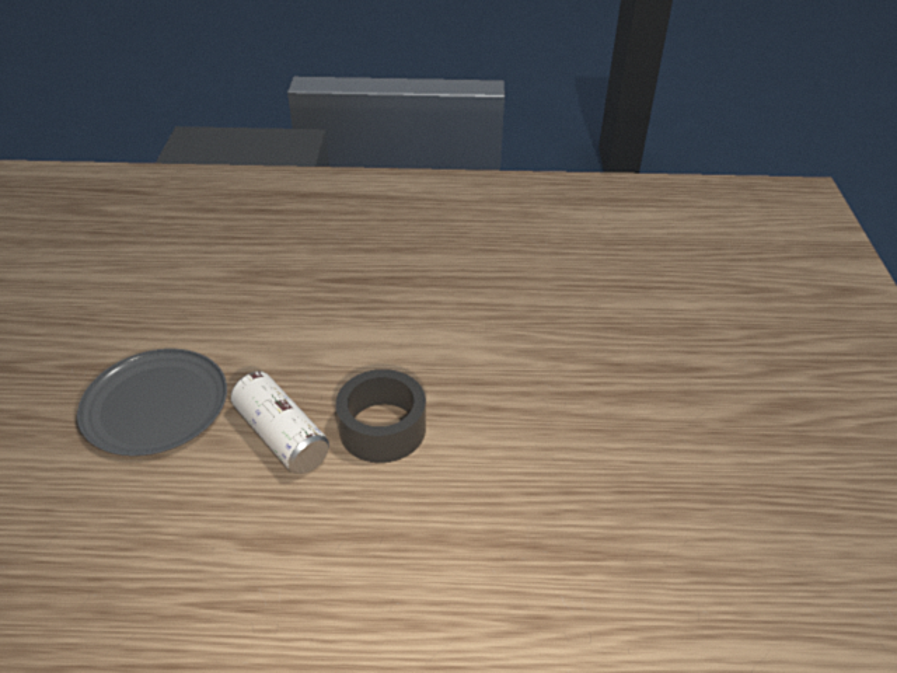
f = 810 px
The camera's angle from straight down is 47 degrees.
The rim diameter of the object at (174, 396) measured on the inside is 0.168 m.
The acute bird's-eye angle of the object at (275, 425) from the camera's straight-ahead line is 40 degrees.
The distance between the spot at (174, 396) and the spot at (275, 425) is 0.173 m.
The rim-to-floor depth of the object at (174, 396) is 0.010 m.
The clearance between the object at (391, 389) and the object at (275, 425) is 0.020 m.
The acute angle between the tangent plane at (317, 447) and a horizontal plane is 88 degrees.
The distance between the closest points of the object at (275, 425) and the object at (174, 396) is 0.015 m.
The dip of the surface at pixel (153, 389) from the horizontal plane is 0 degrees.
